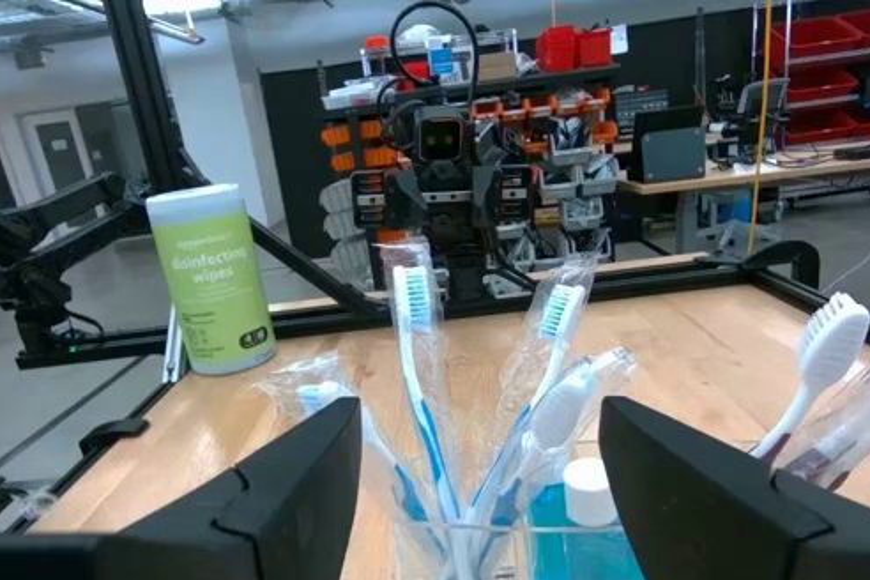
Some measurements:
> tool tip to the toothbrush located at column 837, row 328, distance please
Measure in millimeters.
139
